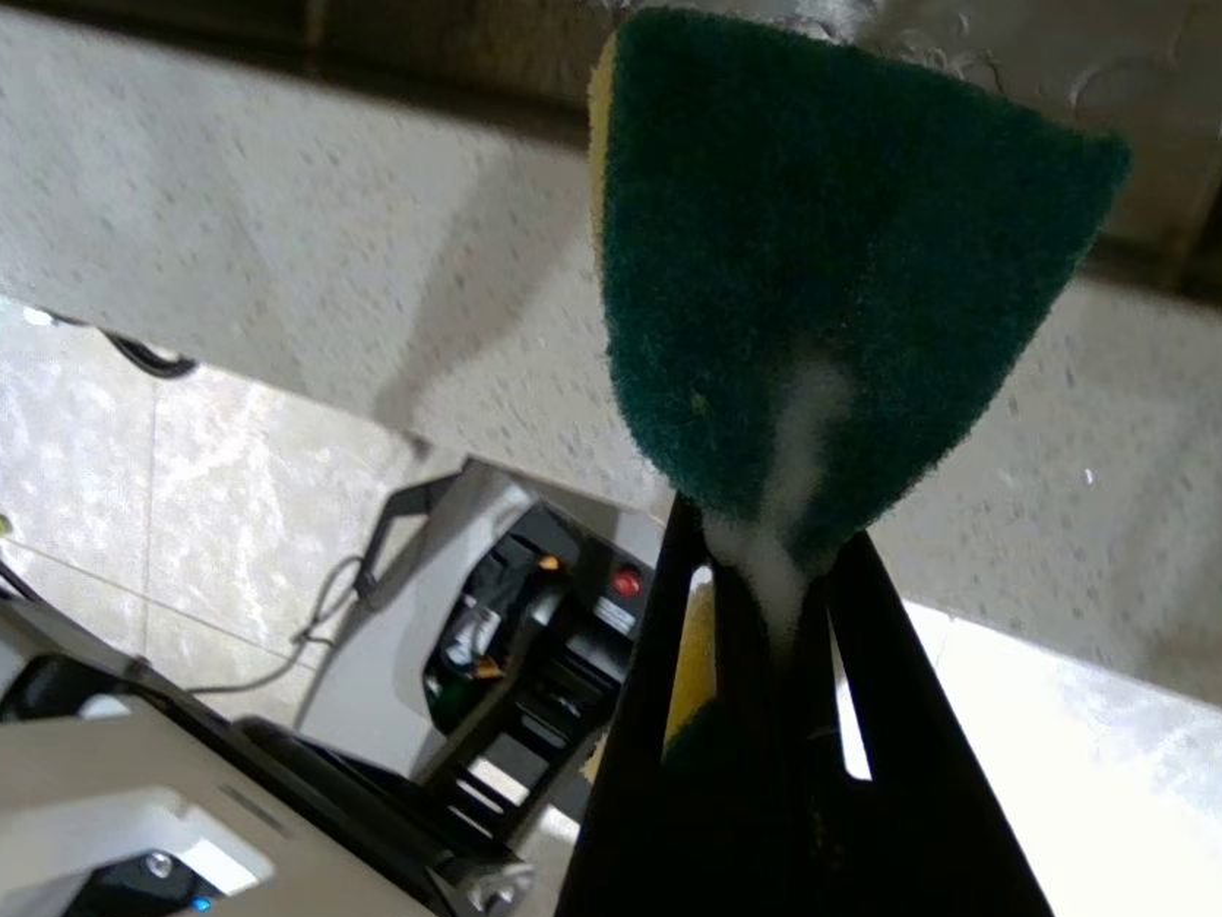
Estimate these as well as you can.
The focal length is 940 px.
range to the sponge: 9 centimetres
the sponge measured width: 4 centimetres
